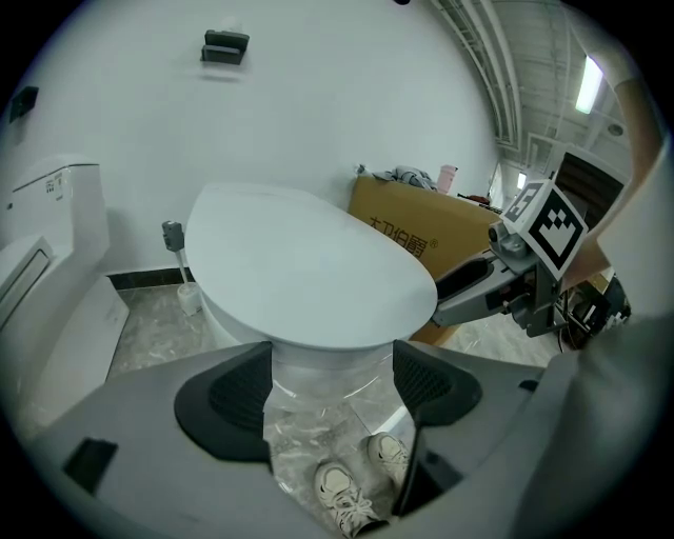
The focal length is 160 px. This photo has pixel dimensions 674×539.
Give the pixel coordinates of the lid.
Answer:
(306, 275)

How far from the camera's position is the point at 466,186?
1.79 m

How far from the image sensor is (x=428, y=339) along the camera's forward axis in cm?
61.4

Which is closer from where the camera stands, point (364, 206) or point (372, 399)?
point (372, 399)

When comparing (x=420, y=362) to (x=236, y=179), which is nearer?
(x=420, y=362)

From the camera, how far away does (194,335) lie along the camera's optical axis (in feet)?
1.51

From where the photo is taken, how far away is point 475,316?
0.12 meters

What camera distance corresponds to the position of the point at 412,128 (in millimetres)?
862

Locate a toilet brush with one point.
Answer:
(174, 241)

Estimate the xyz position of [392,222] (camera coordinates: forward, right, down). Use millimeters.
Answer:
(710, 269, -211)

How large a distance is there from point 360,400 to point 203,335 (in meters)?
0.62

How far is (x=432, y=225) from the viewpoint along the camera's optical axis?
22.01 inches

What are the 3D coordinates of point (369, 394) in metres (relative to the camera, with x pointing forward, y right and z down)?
(0.460, 0.118, 0.445)

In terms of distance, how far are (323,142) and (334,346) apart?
89.9cm

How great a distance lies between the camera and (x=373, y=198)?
0.79m

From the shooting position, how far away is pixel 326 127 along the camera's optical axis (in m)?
0.64

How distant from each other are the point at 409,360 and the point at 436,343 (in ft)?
2.37

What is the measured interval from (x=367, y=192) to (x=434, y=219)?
0.41 m

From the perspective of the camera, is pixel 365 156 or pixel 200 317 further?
pixel 365 156
